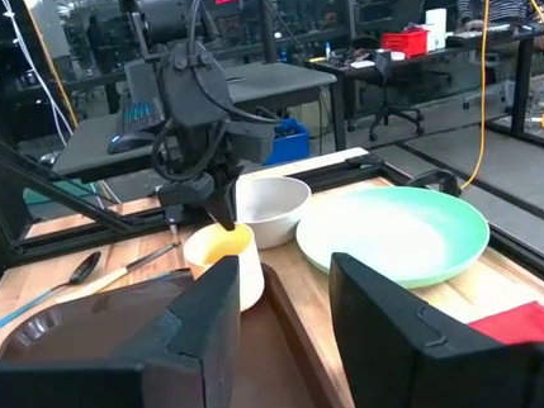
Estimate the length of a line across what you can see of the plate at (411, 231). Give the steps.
Real span ~ 24.9 cm
Edges: (305, 216), (483, 251)
Apparent span = sqrt((483 - 305)**2 + (251 - 216)**2) = 181 px
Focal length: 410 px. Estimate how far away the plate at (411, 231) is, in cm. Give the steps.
Distance = focal length * real span / apparent span = 410 * 24.9 / 181 = 56.4 cm
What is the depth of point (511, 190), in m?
2.381
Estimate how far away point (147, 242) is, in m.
0.727
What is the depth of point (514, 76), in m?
3.118
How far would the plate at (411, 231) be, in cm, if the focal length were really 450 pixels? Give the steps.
Distance = focal length * real span / apparent span = 450 * 24.9 / 181 = 61.9 cm
